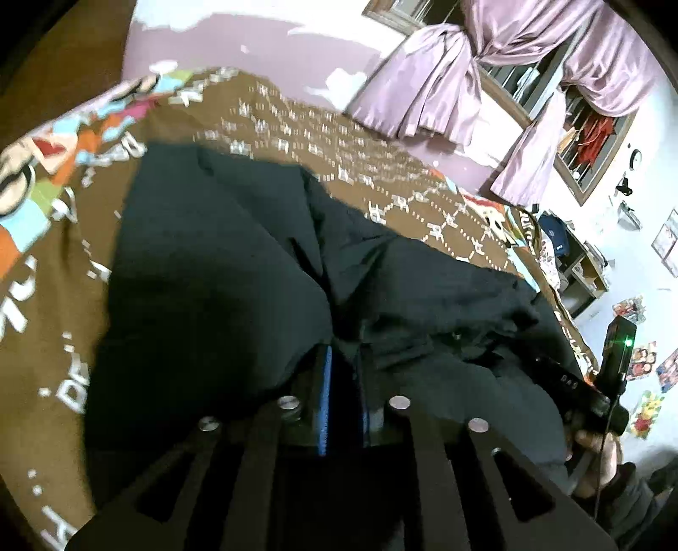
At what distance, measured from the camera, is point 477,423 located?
2.38 inches

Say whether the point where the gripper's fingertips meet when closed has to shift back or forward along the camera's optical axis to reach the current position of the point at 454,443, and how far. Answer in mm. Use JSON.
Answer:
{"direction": "back", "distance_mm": 73}

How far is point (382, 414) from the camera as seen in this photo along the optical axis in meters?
0.068

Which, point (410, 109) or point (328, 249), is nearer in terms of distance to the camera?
point (328, 249)

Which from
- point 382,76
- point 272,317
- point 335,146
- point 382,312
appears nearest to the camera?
point 272,317

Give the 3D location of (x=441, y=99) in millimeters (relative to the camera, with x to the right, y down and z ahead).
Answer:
(359, -662, 700)

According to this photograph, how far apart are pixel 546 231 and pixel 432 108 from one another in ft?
3.143

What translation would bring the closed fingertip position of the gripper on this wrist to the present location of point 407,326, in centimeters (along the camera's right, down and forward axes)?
(4.3, -0.8, 3.0)

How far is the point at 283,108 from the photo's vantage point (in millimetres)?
501

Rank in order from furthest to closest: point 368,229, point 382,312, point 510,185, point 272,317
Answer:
point 510,185 → point 368,229 → point 382,312 → point 272,317

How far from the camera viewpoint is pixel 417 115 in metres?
0.733

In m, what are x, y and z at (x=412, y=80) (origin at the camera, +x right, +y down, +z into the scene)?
(0.246, -0.710, 0.668)

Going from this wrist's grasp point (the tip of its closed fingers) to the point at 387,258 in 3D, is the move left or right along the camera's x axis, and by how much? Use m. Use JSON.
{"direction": "right", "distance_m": 0.032}

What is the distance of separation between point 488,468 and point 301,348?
0.084m

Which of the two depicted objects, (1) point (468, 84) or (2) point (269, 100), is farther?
(1) point (468, 84)

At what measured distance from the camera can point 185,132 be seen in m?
0.298

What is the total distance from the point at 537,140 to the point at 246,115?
1.238 m

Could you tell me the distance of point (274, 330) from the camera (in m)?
0.099

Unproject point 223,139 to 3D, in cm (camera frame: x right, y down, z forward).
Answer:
(-15.8, -19.6, 28.4)

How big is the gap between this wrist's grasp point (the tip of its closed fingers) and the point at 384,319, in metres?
0.035

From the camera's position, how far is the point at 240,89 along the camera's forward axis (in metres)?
0.440

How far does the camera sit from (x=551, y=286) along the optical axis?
87.1 centimetres

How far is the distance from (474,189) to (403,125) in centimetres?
55.6

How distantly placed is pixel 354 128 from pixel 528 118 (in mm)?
897

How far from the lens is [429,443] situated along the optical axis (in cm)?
5.4

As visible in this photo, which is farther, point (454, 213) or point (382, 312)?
point (454, 213)

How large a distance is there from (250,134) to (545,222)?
1.538 meters
